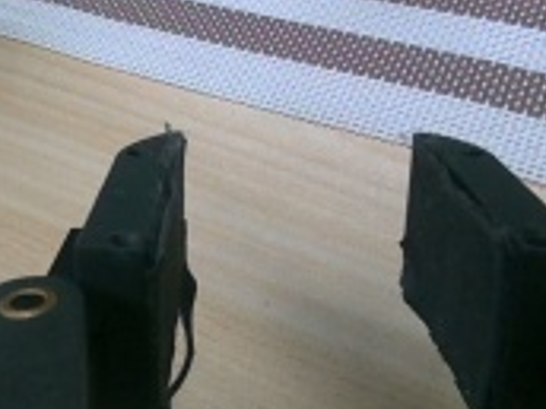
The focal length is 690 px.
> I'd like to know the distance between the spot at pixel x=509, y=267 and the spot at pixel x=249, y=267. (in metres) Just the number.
0.076
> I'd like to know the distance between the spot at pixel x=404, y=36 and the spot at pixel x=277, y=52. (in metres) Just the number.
0.030
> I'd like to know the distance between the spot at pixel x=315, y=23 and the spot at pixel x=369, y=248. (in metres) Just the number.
0.060
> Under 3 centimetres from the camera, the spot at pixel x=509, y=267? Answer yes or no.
No
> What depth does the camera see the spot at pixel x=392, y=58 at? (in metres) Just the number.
0.157
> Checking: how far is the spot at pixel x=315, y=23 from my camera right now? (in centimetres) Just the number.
16.6
